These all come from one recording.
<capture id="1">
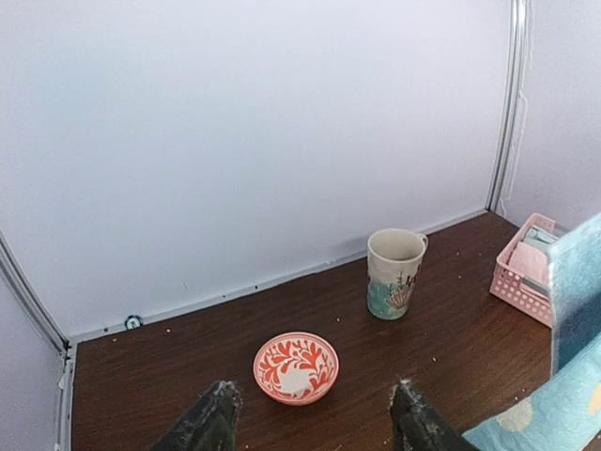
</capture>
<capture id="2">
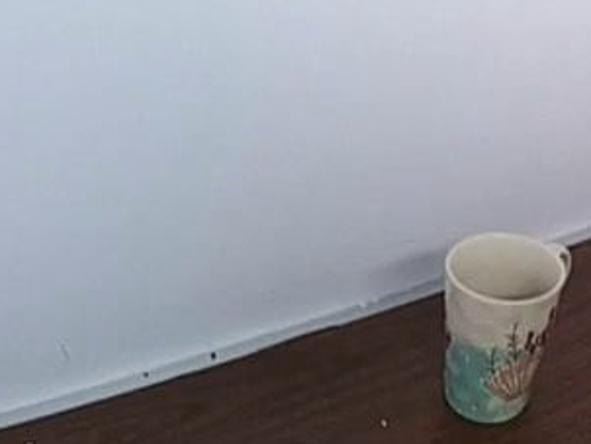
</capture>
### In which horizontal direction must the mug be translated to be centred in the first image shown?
Left.

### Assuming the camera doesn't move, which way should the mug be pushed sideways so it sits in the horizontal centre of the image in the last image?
Left.

